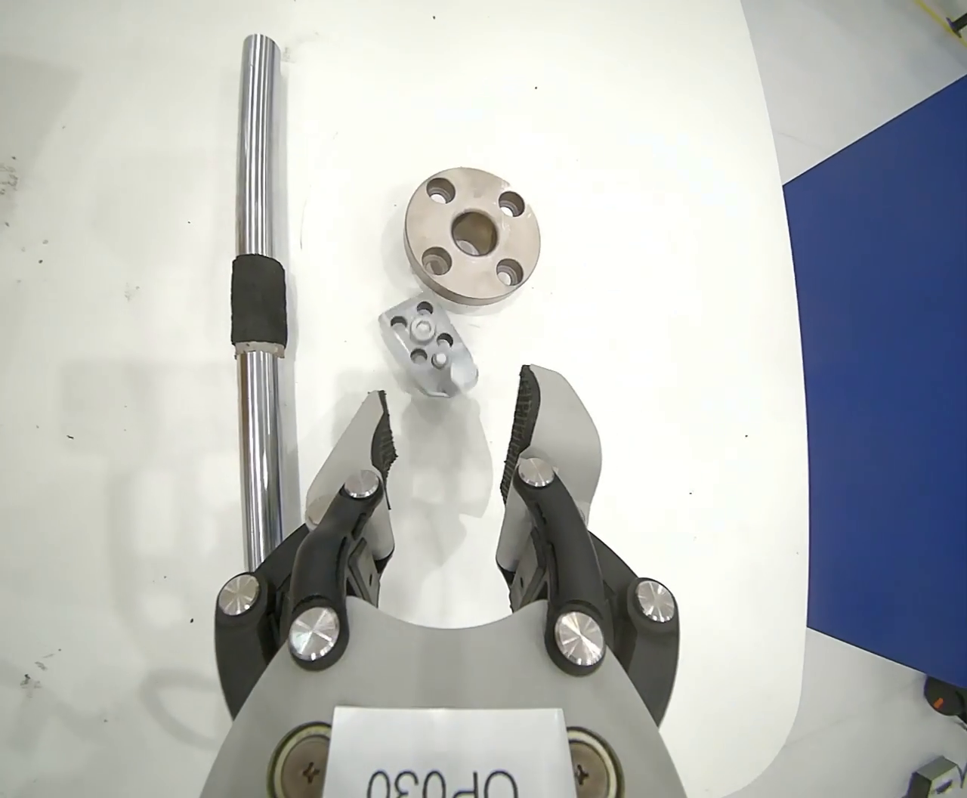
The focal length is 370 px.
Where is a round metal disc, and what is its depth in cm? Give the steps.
Pixel: (472, 238)
Edges: (404, 236), (539, 236)
Span in the image = 539 - 404 = 135 px
Real span ≈ 5.7 cm
Distance from the camera = focal length × real span / span in the image = 370 × 5.7 / 135 = 15.6 cm
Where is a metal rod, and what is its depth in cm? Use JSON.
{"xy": [256, 424], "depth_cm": 13.3}
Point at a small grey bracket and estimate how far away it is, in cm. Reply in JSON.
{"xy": [427, 348], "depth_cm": 15.3}
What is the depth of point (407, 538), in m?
0.152
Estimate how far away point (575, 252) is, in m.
0.180
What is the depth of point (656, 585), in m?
0.069
